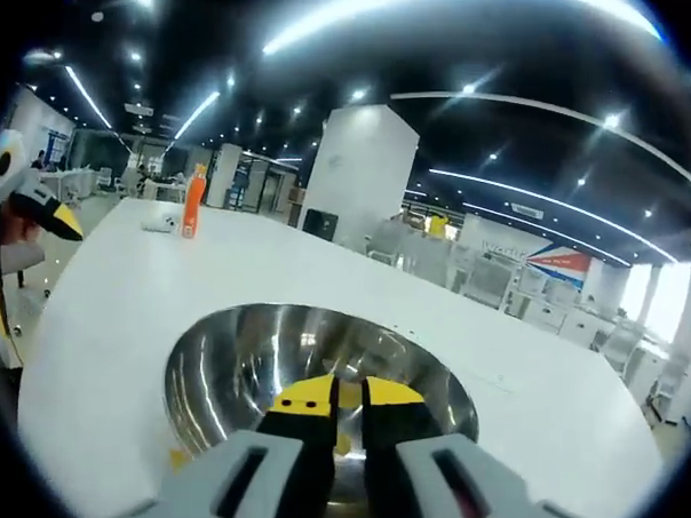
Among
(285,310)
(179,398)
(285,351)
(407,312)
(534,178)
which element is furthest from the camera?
(534,178)

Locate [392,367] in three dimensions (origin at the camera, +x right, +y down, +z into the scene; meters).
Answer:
(0.040, 0.091, 0.185)

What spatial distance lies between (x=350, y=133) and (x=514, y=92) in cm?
227.5

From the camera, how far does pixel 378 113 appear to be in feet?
9.32

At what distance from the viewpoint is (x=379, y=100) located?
297.7 centimetres

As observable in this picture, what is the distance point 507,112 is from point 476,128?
723mm

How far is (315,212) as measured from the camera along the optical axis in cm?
300.3

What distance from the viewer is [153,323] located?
237 mm

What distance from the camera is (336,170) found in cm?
317.5

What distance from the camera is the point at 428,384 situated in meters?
0.16

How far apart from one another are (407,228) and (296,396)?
2.40m

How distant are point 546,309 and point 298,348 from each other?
2.30 meters

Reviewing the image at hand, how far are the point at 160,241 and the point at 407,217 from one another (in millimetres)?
2362

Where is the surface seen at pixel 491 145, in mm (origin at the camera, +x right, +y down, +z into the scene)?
(2382, -1874, 3127)

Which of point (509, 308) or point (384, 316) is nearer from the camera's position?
point (384, 316)

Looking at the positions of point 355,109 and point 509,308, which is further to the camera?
point 355,109

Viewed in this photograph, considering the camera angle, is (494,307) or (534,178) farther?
(534,178)

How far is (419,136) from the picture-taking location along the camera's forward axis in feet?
11.81

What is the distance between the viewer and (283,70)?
2623 millimetres

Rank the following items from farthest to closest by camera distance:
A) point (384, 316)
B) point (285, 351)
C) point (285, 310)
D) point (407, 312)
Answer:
1. point (407, 312)
2. point (384, 316)
3. point (285, 310)
4. point (285, 351)

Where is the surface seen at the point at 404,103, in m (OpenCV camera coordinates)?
(0.852, -2.286, 2.940)

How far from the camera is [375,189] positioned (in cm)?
317.8

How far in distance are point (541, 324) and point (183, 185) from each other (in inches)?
271.98
